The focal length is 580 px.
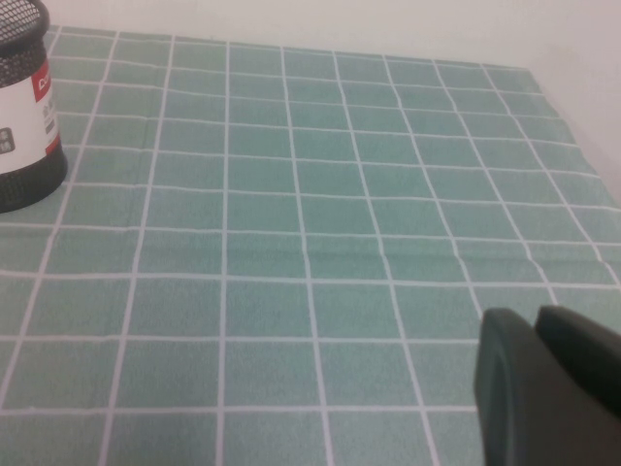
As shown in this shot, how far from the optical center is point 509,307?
39.9 centimetres

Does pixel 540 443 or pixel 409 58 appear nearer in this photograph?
pixel 540 443

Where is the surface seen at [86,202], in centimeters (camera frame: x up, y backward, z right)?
(2.6, -41.3, -15.1)

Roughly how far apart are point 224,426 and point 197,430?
0.54 inches

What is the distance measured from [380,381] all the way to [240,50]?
419mm

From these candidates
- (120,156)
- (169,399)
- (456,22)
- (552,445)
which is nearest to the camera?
(552,445)

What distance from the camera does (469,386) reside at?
346mm

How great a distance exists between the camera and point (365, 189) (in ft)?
1.559

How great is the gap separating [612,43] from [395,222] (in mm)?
404

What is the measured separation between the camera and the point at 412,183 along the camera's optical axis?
1.616 feet

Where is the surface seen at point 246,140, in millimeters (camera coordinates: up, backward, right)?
(86, -502, -48)

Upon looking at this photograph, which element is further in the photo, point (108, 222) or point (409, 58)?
point (409, 58)

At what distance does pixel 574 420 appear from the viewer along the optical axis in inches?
2.93

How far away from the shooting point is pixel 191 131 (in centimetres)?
50.0

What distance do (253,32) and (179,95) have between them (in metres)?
0.144

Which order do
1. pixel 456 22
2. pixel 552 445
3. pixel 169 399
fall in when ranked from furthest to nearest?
1. pixel 456 22
2. pixel 169 399
3. pixel 552 445

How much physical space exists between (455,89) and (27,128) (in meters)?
0.447

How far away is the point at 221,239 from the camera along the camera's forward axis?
405 millimetres

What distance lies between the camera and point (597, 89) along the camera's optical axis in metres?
0.689

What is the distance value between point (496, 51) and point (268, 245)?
1.397 feet

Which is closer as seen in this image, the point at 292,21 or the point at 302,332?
the point at 302,332

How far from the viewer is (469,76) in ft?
2.224

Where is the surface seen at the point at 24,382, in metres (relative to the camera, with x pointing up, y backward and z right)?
(-0.074, -0.304, -0.143)
